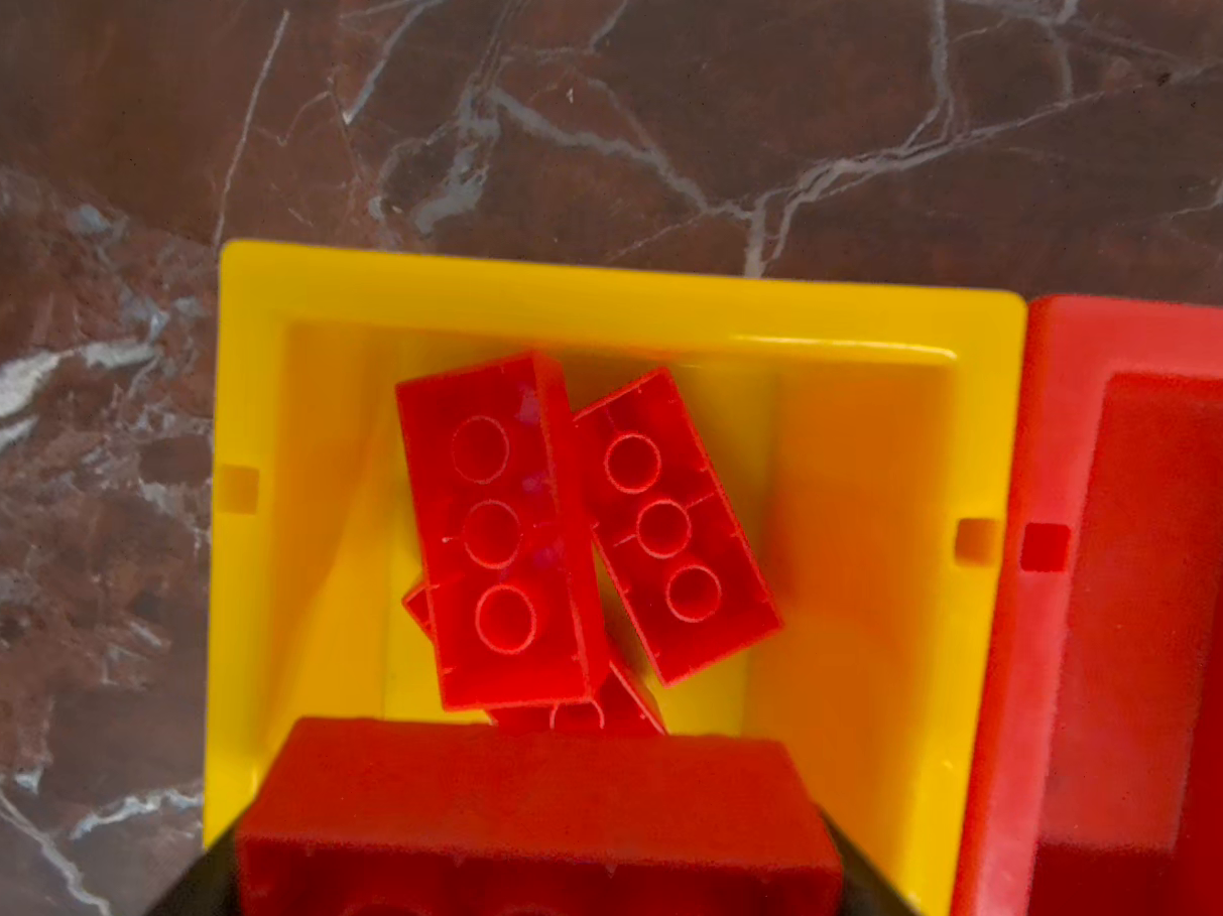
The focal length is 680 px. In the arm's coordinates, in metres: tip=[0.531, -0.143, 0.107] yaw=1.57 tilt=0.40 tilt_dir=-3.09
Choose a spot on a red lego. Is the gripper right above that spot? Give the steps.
Red lego: at (516, 900)
Going straight down, the gripper lands at: (524, 851)
Offset right in the image: about -0.001 m
Offset up in the image: about 0.009 m (as if seen from straight overhead; perspective puts the point's pixel below the landing spot)
Image right, in the arm's axes = (cos(yaw), sin(yaw)) = (cos(1.57), sin(1.57)) = (0.001, 1.000)
Image up, in the arm's axes = (-sin(yaw), cos(yaw)) = (-1.000, 0.001)
Move = offset right * image right + offset up * image up = -0.001 * (0.001, 1.000) + 0.009 * (-1.000, 0.001) = (-0.009, -0.001) m
New position = tip + move = (0.531, -0.143) + (-0.009, -0.001) = (0.522, -0.144) m
Distance to move = sqrt((-0.009)^2 + (-0.001)^2) = 0.009 m
Lined up (within 0.02 m)? 0.009 < 0.02, so yes
